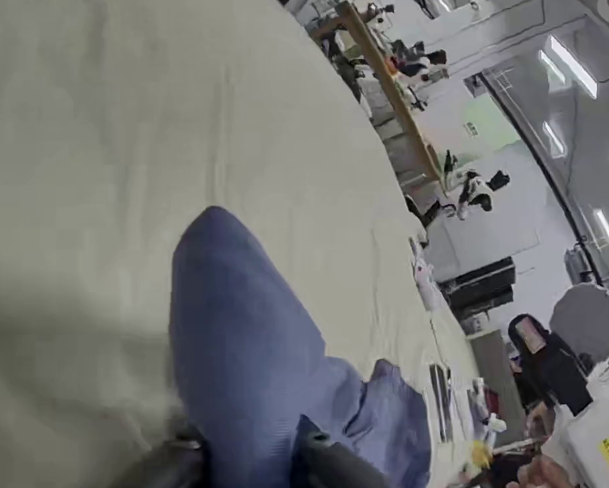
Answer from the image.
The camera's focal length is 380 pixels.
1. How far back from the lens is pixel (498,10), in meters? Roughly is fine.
Roughly 5.55 meters.
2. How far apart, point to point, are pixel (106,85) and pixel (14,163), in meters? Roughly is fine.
It comes to 0.09 meters.
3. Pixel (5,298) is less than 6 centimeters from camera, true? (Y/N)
N
